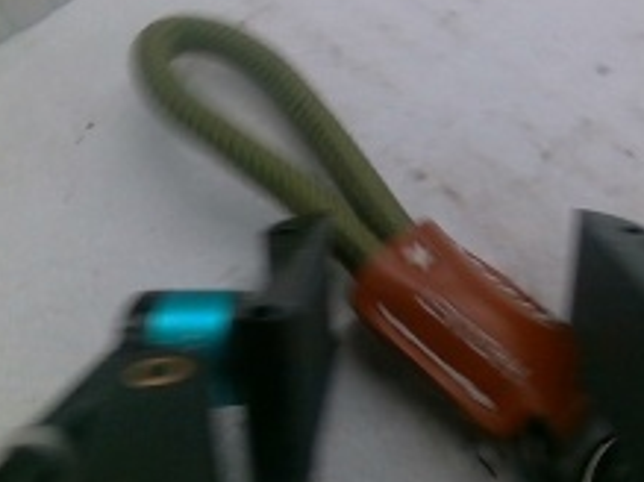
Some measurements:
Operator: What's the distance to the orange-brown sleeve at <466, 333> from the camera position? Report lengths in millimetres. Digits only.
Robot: 94
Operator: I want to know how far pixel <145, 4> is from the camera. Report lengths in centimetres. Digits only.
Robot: 15.0
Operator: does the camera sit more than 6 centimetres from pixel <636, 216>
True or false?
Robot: true
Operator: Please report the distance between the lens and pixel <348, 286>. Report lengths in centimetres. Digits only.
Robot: 10.5
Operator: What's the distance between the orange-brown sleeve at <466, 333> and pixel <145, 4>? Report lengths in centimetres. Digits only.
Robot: 10.6
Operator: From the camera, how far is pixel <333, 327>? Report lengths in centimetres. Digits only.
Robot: 10.1
